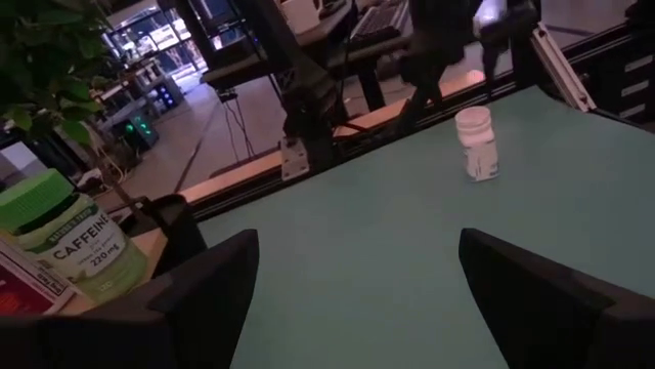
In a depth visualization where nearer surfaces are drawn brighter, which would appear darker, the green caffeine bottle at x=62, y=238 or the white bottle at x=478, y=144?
the white bottle
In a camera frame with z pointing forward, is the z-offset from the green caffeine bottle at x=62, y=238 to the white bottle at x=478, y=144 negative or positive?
positive
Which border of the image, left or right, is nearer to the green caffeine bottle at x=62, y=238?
left
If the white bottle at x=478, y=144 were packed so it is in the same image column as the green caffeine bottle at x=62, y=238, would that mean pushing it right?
no
